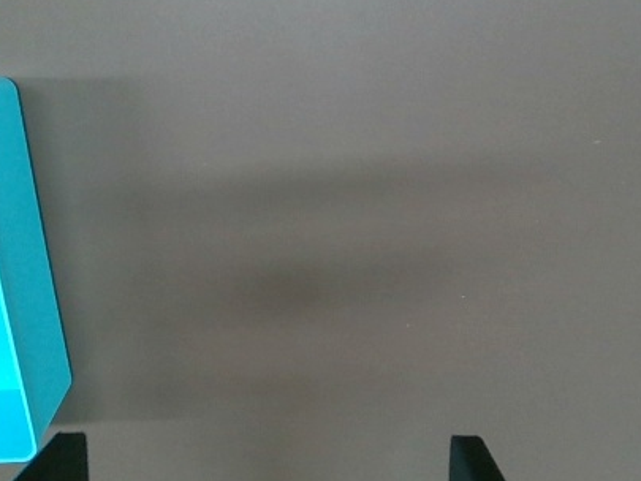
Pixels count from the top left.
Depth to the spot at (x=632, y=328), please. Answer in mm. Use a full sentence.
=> The spot at (x=632, y=328) has a depth from the camera of 584 mm.
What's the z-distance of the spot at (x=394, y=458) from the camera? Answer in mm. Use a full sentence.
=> The distance between the camera and the spot at (x=394, y=458) comes out to 634 mm.
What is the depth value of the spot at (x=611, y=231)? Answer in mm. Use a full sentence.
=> The spot at (x=611, y=231) appears at a camera distance of 553 mm.
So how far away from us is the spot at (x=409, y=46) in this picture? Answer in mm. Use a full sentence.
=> The estimated depth of the spot at (x=409, y=46) from the camera is 501 mm.
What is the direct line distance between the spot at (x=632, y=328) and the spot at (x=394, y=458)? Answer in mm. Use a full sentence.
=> distance from the spot at (x=632, y=328) to the spot at (x=394, y=458) is roughly 263 mm
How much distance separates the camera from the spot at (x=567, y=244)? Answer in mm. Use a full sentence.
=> From the lens, the spot at (x=567, y=244) is about 557 mm away.
